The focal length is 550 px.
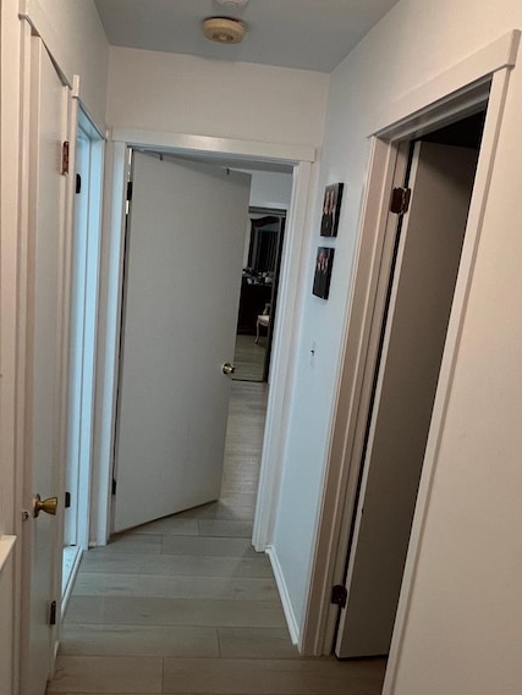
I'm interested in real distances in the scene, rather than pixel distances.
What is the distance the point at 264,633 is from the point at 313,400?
40.5 inches

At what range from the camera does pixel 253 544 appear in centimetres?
300

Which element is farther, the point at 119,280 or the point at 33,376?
the point at 119,280

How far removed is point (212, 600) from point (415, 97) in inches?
85.8

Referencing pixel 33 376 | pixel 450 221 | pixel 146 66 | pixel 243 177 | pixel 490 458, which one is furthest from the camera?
pixel 243 177

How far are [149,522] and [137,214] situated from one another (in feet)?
5.59

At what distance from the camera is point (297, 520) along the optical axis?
98.4 inches

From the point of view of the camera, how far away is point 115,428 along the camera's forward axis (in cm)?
277

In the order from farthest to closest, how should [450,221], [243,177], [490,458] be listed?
[243,177] > [450,221] > [490,458]

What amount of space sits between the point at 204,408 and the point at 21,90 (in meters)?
2.21

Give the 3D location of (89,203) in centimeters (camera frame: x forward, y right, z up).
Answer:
(247, -77, 64)

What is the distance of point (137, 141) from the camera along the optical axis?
2488 mm

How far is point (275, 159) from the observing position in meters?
2.60

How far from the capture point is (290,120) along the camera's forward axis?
258 centimetres

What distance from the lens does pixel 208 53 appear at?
7.89ft

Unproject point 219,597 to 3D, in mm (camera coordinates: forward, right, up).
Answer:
(2532, -196, -1174)

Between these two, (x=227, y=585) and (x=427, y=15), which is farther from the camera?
(x=227, y=585)

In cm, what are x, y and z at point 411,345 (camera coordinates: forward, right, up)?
(200, 53, 1)

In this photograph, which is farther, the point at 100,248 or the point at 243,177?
the point at 243,177

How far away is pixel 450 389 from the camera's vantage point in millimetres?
1284

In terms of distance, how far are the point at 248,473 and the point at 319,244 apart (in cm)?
202

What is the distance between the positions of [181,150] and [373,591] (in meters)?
2.08

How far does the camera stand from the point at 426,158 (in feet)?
6.20
